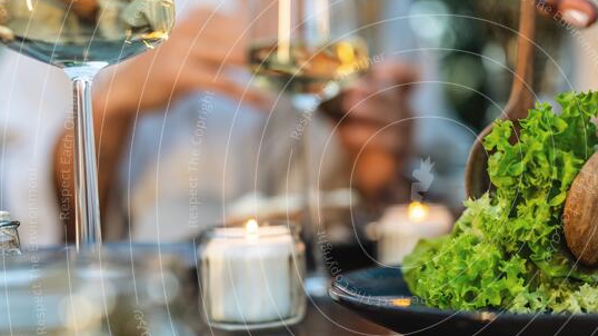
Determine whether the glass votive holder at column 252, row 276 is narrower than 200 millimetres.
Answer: Yes.
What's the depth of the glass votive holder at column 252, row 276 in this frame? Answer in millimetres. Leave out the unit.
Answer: 716
